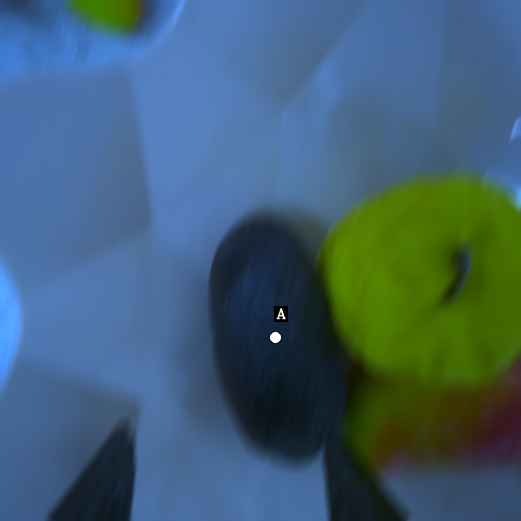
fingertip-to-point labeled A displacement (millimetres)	12 right, 22 up, 19 forward
